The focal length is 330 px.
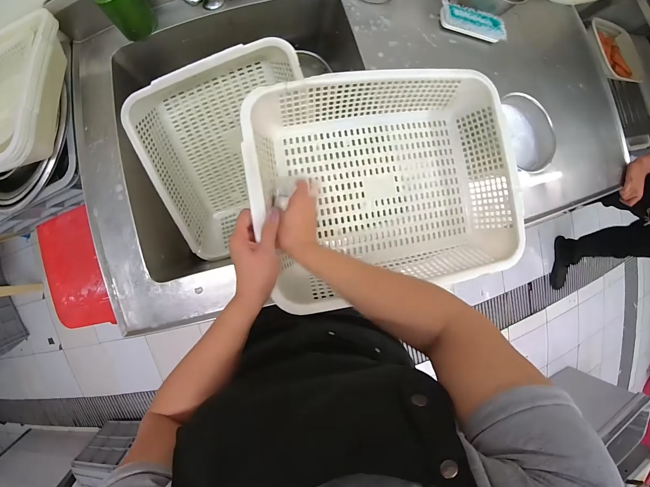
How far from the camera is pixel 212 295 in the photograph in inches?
23.06

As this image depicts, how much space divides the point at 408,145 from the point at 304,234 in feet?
0.939

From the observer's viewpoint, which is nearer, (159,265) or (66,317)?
(159,265)

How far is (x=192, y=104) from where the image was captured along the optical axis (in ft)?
2.111

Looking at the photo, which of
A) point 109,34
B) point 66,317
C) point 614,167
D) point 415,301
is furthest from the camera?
point 66,317

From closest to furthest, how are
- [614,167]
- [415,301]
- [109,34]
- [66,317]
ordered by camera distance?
[415,301], [109,34], [614,167], [66,317]

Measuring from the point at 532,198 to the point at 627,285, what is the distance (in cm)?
201.0

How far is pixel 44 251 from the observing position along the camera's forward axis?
815 millimetres

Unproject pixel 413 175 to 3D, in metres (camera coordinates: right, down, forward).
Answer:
(0.167, -0.129, 0.606)

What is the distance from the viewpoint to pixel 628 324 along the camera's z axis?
5.607 feet

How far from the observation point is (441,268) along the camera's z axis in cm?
52.8

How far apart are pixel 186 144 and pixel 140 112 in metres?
0.163

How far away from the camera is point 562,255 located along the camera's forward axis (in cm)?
148.5

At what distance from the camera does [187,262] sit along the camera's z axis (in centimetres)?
77.5

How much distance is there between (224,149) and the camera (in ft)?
2.396

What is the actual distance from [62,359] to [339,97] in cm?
188.3

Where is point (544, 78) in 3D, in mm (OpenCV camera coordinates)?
(553, -409, 625)

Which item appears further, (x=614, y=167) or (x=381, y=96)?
(x=614, y=167)

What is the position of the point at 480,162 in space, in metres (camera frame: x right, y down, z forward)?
(0.289, -0.148, 0.559)

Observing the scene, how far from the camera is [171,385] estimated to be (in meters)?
0.385

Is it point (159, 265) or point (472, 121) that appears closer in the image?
point (472, 121)

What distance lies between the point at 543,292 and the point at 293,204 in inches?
67.52

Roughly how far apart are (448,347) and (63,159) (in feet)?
2.507
